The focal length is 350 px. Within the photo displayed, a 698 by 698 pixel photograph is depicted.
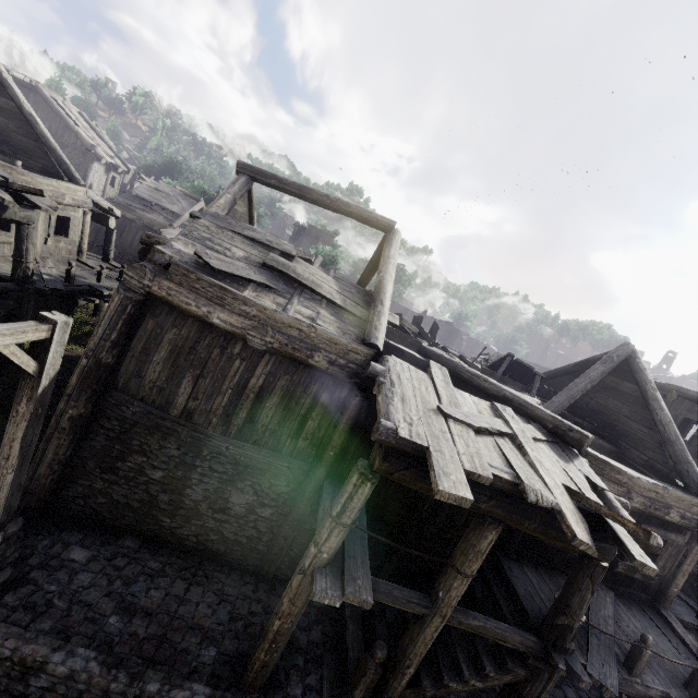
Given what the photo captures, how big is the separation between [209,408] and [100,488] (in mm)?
2965

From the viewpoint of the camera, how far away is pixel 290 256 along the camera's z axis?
27.7 ft

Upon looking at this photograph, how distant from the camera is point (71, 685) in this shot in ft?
17.2

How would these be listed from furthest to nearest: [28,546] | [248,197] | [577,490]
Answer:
[248,197] → [28,546] → [577,490]

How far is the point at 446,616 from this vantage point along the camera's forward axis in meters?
5.85

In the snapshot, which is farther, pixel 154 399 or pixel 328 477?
pixel 328 477

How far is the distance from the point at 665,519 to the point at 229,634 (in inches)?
404

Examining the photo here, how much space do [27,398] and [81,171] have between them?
103ft

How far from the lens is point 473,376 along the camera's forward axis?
9141mm

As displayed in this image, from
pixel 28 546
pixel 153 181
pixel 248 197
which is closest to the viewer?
pixel 28 546

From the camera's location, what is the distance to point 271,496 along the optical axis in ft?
25.3

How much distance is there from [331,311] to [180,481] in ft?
16.0

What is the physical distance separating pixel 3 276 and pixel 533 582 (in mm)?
16613

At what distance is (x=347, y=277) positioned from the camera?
53062 mm

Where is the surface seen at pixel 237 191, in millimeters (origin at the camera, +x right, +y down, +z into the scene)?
(-3101, -4371, 9680)

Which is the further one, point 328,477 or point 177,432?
point 328,477

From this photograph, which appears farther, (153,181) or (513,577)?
(153,181)

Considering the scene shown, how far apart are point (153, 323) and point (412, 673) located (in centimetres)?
792

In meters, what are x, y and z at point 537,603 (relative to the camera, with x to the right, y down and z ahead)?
(3.84, 5.20, 7.12)

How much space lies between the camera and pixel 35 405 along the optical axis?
16.8ft

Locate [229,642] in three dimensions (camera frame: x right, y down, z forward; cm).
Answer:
(-223, 549, 652)

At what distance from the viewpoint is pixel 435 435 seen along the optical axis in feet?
17.4

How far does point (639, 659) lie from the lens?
6.44m
